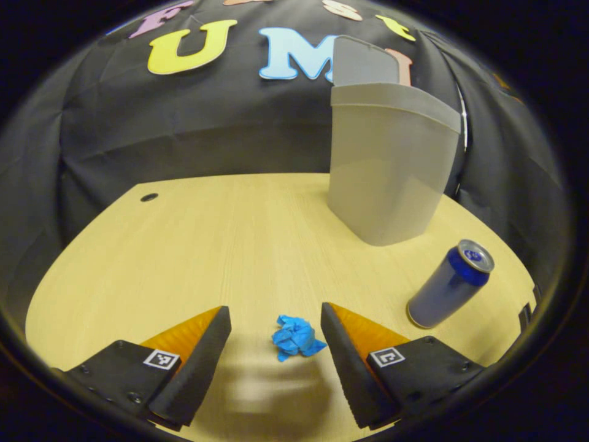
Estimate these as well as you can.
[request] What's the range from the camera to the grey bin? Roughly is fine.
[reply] 259 millimeters.
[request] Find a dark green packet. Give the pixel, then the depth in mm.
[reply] Dark green packet not visible.
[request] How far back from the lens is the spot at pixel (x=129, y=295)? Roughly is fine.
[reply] 181 millimeters.
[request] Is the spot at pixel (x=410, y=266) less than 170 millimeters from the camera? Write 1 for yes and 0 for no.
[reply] 0
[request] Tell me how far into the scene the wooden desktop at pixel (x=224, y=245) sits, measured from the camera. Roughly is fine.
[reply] 302 millimeters.
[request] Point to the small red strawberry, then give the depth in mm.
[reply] Small red strawberry not found.
